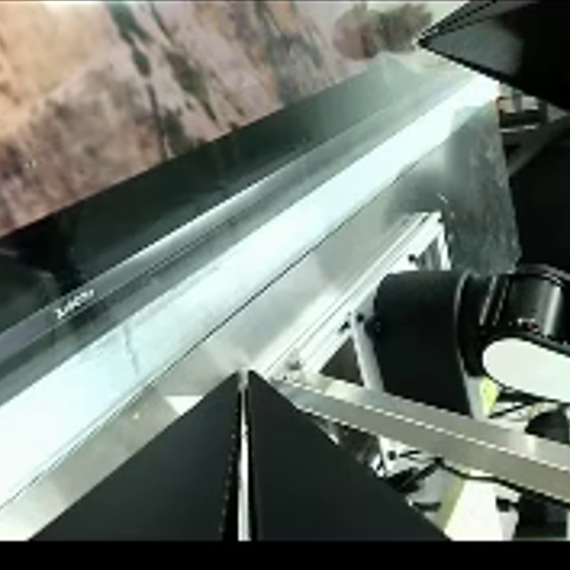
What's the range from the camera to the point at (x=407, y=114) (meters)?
0.796 meters
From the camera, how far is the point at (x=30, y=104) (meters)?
0.371 meters
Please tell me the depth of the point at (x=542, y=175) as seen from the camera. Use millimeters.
1562 millimeters
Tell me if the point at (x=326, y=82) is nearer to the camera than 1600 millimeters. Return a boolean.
true
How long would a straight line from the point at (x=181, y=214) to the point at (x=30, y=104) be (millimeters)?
125 millimeters
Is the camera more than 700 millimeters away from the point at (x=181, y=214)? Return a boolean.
false
